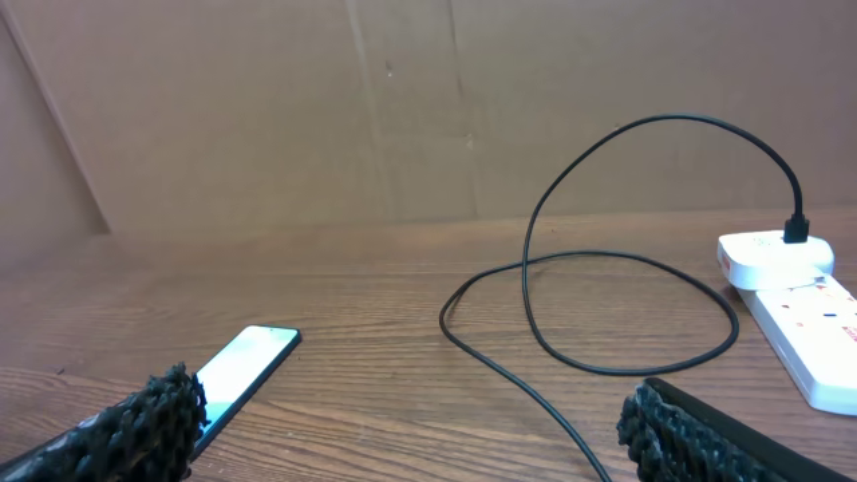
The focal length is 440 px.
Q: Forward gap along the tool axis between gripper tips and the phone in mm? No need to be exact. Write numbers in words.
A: two hundred forty-nine millimetres
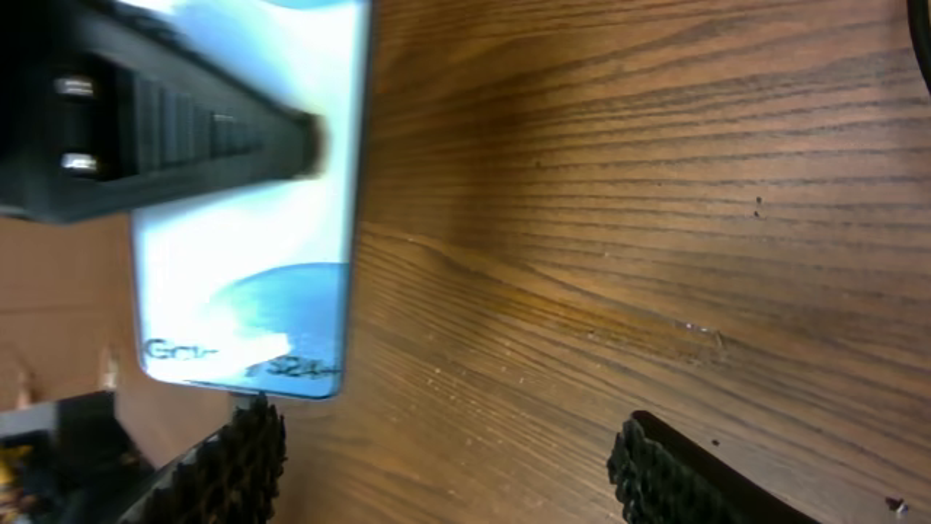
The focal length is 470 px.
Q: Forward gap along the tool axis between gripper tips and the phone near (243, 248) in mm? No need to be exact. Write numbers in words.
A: seventy-six millimetres
